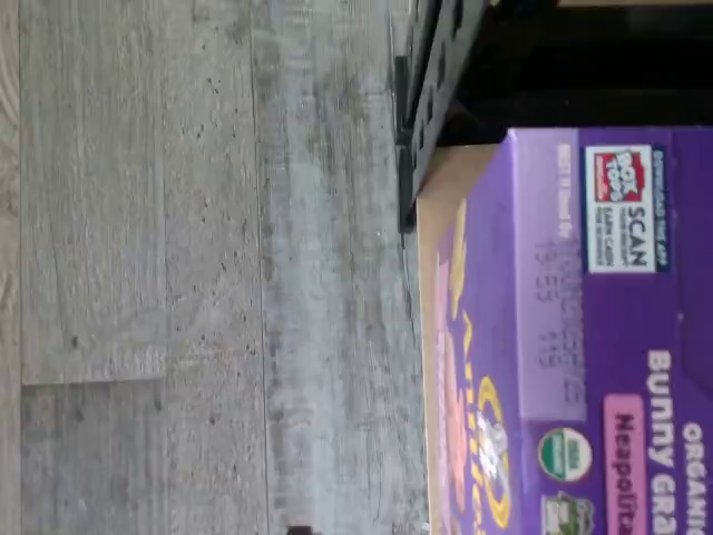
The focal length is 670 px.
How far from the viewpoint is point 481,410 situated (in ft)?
0.556

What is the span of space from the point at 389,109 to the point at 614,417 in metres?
0.318

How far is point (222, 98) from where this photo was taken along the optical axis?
0.414 m

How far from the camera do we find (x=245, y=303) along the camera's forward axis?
1.320 ft

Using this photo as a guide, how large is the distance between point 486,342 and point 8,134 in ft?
1.195

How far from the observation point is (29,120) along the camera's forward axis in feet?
1.348

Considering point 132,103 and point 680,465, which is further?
point 132,103

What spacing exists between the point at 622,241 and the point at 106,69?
1.221 ft

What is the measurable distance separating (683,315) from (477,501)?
82 millimetres

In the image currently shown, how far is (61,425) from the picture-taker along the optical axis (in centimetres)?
39.4

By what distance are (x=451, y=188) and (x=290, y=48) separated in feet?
0.514

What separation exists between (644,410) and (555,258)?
1.30 inches

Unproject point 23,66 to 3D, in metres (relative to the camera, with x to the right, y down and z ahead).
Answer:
(-0.210, -0.130, 0.414)

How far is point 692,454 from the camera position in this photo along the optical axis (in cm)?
12.7

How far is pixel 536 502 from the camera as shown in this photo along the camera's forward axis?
128 mm

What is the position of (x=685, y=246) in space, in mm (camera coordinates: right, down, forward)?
(62, -6, 131)

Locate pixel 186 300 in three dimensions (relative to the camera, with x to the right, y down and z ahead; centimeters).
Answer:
(-10.7, 1.2, 40.2)

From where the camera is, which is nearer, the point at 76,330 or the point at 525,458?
the point at 525,458

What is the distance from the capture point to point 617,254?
5.14 inches

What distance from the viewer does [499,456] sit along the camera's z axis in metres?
0.151

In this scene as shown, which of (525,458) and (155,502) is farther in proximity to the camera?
(155,502)
